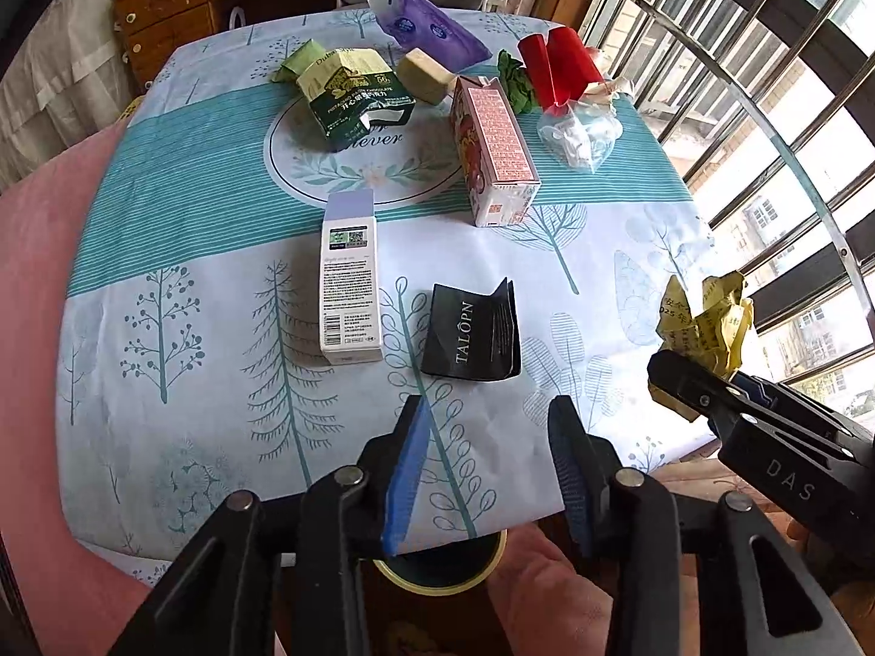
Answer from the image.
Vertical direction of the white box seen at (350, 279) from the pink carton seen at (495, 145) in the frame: down
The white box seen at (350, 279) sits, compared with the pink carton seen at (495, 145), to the left in the photo.
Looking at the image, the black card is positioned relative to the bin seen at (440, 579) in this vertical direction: up.
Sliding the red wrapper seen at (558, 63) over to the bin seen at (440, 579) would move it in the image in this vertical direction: down.
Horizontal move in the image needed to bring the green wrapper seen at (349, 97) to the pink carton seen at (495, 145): right.
